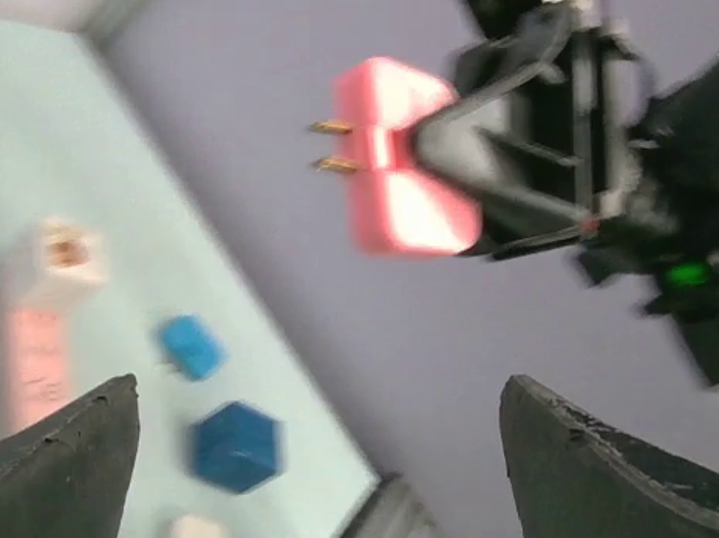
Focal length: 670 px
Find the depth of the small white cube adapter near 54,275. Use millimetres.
The depth is 505 mm.
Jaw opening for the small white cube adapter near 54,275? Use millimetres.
I'd say 75 mm.
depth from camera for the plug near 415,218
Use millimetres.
It's 227 mm away.
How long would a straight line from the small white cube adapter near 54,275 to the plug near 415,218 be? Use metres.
roughly 0.365 m
